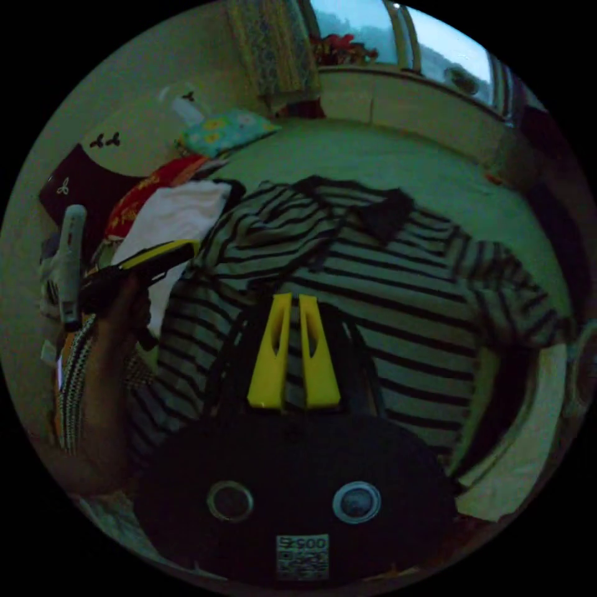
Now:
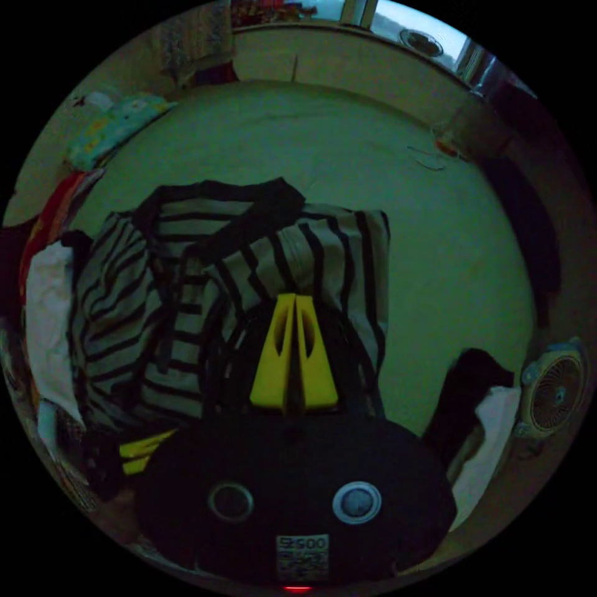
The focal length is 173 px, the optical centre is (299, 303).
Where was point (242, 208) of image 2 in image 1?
[380, 199]
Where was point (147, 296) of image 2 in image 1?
[314, 225]
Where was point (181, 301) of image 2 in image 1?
[339, 235]
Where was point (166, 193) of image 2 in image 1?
[320, 180]
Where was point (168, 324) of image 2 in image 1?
[324, 247]
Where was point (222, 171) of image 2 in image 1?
[354, 179]
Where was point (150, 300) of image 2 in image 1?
[316, 228]
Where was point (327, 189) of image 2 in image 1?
[423, 201]
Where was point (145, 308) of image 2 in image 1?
[310, 233]
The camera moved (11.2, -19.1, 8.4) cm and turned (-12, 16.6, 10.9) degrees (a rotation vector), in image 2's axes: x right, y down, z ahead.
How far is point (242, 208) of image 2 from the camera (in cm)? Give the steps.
Same point in image 1: (380, 199)
Lens distortion: too large to triangulate
Estimated depth ≈ 22.0 cm
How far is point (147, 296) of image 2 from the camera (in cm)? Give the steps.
Same point in image 1: (314, 225)
Lens distortion: too large to triangulate
Estimated depth ≈ 18.1 cm
